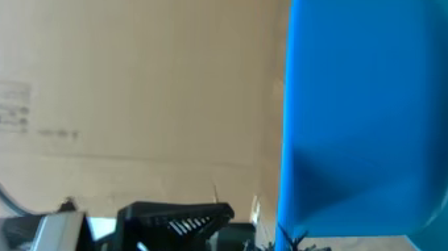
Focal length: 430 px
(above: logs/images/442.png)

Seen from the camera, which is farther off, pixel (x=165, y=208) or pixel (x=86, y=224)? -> pixel (x=165, y=208)
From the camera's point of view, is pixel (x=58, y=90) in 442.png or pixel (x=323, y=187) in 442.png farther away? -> Pixel (x=58, y=90) in 442.png is further away.
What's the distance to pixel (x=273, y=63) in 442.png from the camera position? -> Somewhere near 41.0 in.
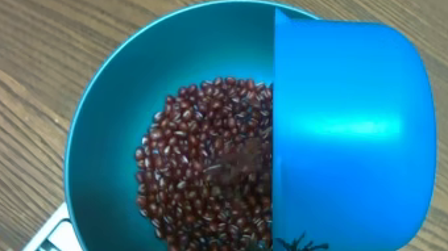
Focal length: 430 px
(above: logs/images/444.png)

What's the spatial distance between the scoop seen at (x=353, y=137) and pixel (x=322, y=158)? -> Around 0.4 in.
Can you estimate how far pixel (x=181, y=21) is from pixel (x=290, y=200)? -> I'd say 5.9 in.
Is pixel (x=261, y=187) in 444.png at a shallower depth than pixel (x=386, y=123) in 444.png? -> No
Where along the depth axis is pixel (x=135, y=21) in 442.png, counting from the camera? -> 37.9 in or so.
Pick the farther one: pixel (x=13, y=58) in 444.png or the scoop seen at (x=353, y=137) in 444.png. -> Pixel (x=13, y=58) in 444.png sits farther back.
